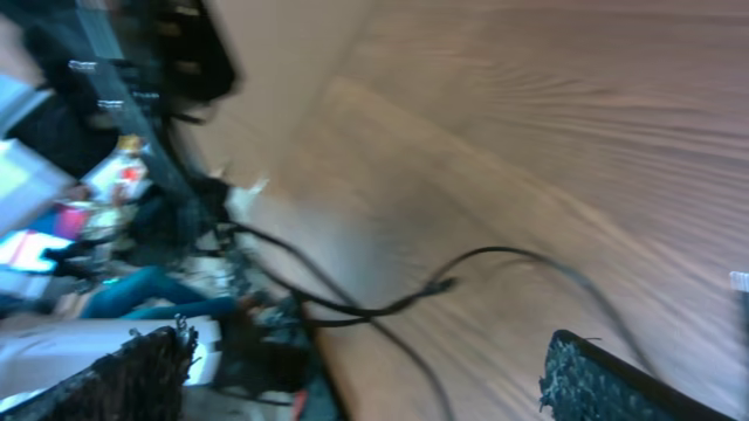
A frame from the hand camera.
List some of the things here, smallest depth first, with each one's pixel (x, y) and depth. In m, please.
- black cable: [418, 360]; 0.441 m
- black cable: [433, 288]; 0.466 m

